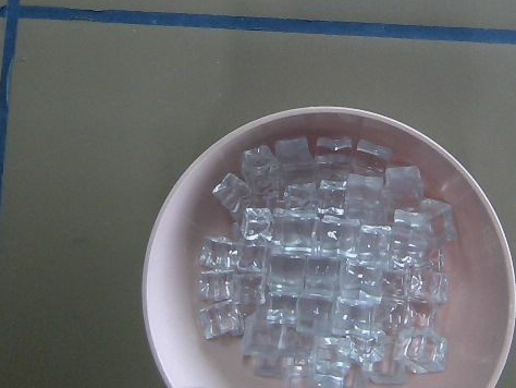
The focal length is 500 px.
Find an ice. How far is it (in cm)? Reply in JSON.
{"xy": [219, 319], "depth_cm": 32.6}
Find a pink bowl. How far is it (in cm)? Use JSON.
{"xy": [478, 317], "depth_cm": 29.9}
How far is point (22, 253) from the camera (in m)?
0.388
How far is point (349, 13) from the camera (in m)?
0.374
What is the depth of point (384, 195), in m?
0.321
